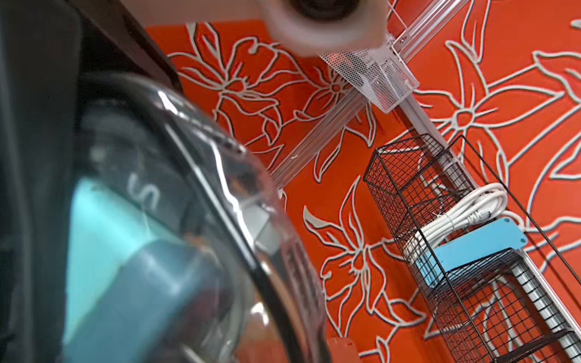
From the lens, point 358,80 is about 67.6 centimetres away.
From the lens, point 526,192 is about 56.4 centimetres away.
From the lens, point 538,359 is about 47.7 centimetres away.
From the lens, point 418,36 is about 79.7 centimetres away.
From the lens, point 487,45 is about 69.7 centimetres away.
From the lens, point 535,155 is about 57.2 centimetres away.
